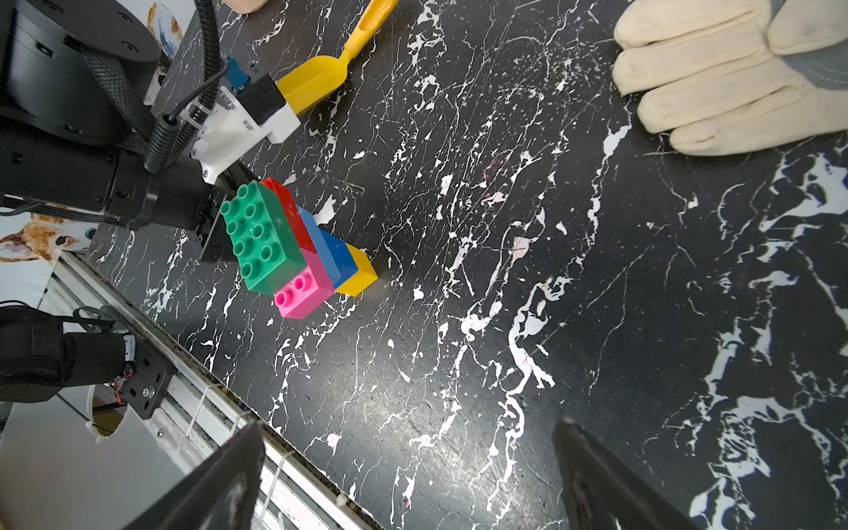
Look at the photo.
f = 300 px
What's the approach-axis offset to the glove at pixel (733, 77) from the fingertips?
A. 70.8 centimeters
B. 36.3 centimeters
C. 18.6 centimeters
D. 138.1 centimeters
C
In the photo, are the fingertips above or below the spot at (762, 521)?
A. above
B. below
A
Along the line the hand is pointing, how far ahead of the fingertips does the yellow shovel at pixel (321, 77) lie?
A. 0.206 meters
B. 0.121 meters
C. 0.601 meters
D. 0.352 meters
D
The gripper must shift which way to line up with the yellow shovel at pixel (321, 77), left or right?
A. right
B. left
B
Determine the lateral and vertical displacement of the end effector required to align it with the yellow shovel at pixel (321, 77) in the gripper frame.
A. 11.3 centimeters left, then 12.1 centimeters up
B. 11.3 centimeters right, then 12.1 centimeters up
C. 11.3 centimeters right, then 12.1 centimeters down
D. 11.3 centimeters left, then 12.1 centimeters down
A
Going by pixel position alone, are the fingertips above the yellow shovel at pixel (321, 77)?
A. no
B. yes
A
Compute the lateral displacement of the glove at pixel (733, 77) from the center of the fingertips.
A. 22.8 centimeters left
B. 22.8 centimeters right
B
